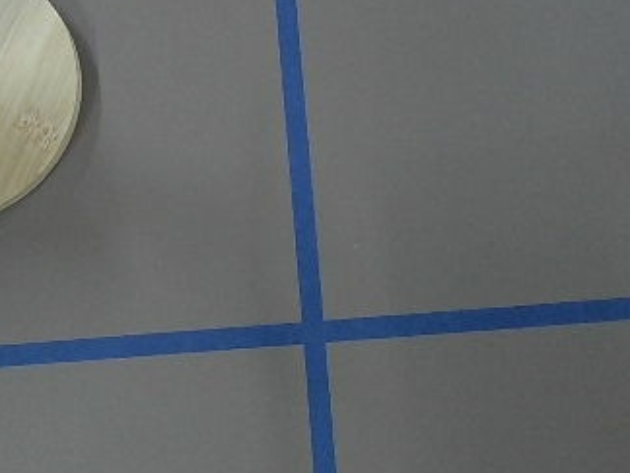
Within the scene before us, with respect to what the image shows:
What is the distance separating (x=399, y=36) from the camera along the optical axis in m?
0.429

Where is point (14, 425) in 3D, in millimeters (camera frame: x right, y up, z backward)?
(-137, -86, -408)

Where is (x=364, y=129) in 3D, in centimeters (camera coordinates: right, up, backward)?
(2.3, 5.0, -42.4)

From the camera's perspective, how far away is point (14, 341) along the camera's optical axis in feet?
1.353

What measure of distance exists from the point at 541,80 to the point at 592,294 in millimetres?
101

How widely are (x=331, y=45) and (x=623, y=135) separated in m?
0.141

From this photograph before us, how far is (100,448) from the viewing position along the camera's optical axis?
0.407 meters

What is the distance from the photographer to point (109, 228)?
418 mm

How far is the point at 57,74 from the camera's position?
1.352 feet

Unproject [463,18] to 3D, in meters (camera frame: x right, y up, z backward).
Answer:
(0.070, 0.103, -0.430)

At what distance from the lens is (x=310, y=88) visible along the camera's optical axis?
1.397ft

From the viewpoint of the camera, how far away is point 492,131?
1.391ft

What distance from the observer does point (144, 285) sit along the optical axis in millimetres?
415

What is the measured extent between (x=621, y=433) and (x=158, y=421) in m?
0.205

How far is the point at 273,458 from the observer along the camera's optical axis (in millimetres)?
408

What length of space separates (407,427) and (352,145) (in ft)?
0.427

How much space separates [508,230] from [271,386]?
5.08 inches

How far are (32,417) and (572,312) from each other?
249 mm
